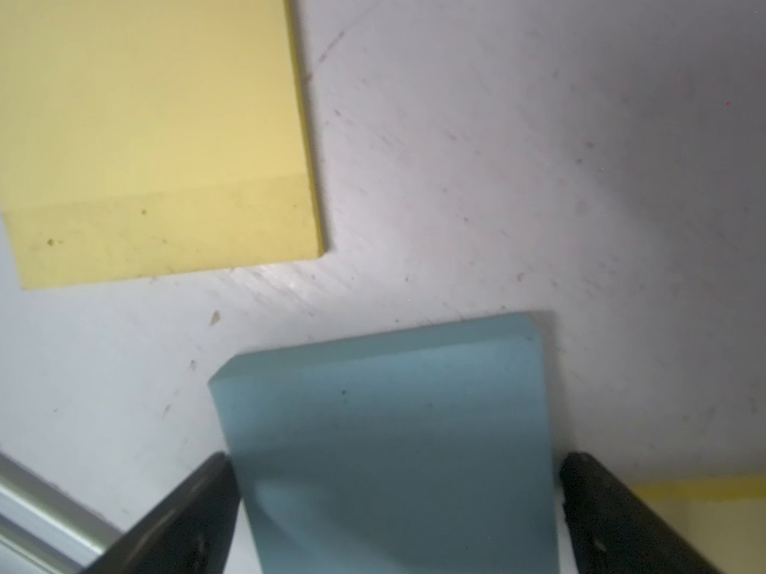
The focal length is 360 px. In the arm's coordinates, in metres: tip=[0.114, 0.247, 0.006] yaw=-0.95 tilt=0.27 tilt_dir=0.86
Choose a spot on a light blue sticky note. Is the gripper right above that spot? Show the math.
Light blue sticky note: at (386, 434)
Going straight down, the gripper lands at: (392, 474)
Error right in the image ≈ -0.001 m
Error up in the image ≈ 0.016 m
Image right, in the arm's axes = (cos(yaw), sin(yaw)) = (cos(-0.95), sin(-0.95)) = (0.582, -0.813)
Image up, in the arm's axes = (-sin(yaw), cos(yaw)) = (0.813, 0.582)
Move = error right × image right + error up × image up = -0.001 × (0.582, -0.813) + 0.016 × (0.813, 0.582) = (0.012, 0.010) m
New position = tip + move = (0.114, 0.247) + (0.012, 0.010) = (0.126, 0.257) m
Length of the move = √(0.012² + 0.010²) = 0.016 m
Lined up (within 0.02 m)? 0.016 < 0.02, so yes
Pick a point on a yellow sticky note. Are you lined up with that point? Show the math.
Yellow sticky note: at (120, 61)
Going straight down, the gripper lands at: (392, 474)
Error right in the image ≈ -0.061 m
Error up in the image ≈ 0.093 m
Image right, in the arm's axes = (cos(yaw), sin(yaw)) = (cos(-0.95), sin(-0.95)) = (0.582, -0.813)
Image up, in the arm's axes = (-sin(yaw), cos(yaw)) = (0.813, 0.582)
Move = error right × image right + error up × image up = -0.061 × (0.582, -0.813) + 0.093 × (0.813, 0.582) = (0.040, 0.104) m
New position = tip + move = (0.114, 0.247) + (0.040, 0.104) = (0.154, 0.351) m
Length of the move = √(0.040² + 0.104²) = 0.111 m
Lined up (within 0.02 m)? 0.111 ≥ 0.02, so no
